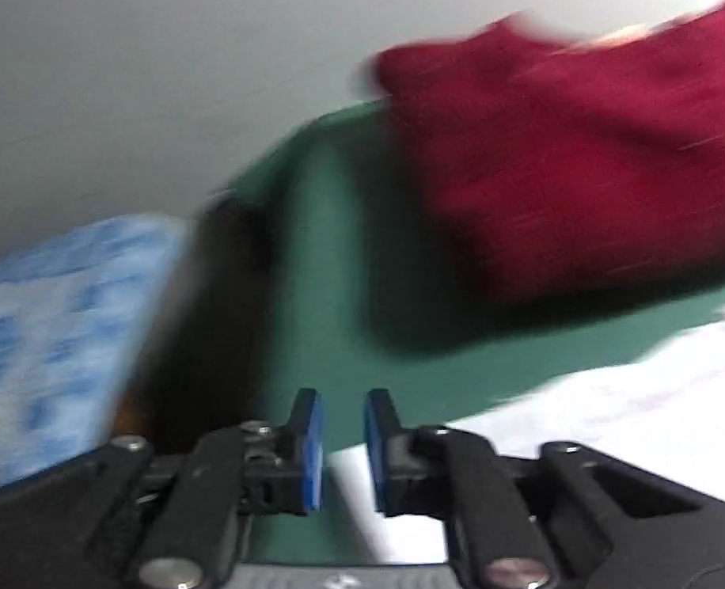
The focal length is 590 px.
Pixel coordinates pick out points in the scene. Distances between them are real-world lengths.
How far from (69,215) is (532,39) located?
41.0 cm

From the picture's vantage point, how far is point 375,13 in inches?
14.65

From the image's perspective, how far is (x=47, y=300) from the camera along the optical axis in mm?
360

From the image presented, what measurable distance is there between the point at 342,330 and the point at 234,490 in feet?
0.610

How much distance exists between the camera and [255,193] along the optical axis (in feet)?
1.504

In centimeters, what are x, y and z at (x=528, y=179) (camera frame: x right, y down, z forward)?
(6.5, -4.4, 22.1)

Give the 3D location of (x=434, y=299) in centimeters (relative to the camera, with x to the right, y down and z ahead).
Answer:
(3.3, 0.2, 26.6)

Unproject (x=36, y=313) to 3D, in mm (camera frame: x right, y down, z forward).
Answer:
(-218, 16, 353)

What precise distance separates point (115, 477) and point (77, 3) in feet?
1.300

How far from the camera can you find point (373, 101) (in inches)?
16.22

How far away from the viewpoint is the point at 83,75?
1.287 feet

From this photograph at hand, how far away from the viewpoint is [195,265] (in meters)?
0.518

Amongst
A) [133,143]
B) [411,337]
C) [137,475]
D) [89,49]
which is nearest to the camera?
[137,475]

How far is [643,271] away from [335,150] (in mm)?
227

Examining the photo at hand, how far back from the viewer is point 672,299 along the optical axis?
0.753ft

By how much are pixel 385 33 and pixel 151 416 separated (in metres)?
0.409

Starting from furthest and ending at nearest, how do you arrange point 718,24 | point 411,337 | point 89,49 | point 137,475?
point 89,49
point 718,24
point 411,337
point 137,475

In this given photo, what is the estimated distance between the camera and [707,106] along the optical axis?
0.213 meters

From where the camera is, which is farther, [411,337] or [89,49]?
[89,49]

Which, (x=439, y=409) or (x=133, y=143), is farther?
(x=133, y=143)

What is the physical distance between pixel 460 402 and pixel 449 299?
0.055m

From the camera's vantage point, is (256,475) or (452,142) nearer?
(256,475)

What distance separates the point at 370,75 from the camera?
1.126 ft
